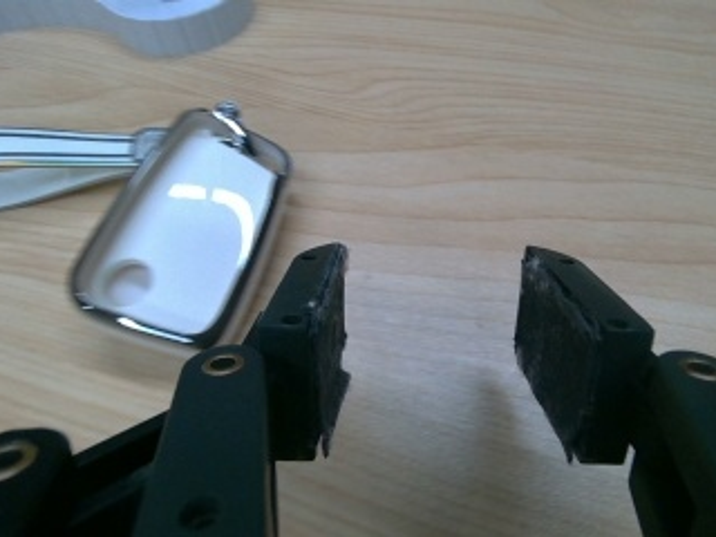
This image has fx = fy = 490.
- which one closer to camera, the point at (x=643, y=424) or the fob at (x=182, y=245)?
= point at (x=643, y=424)
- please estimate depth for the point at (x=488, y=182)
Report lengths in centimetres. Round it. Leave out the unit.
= 15
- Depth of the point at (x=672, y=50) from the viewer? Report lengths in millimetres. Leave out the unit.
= 187
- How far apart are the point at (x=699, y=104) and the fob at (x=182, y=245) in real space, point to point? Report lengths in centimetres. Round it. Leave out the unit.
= 18
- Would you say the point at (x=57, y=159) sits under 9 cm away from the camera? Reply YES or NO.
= NO
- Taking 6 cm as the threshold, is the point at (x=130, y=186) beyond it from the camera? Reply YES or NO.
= YES
